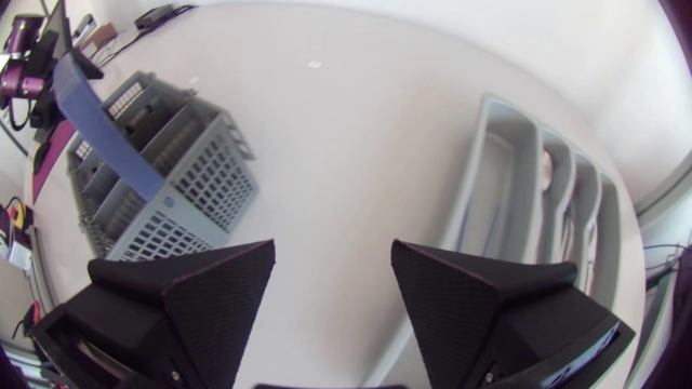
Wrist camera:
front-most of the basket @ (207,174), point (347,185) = The basket @ (207,174).
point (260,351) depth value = 18 cm.
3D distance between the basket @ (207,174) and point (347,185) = 14 cm.
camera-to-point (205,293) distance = 6 cm.
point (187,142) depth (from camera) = 19 cm.
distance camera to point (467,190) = 20 cm.
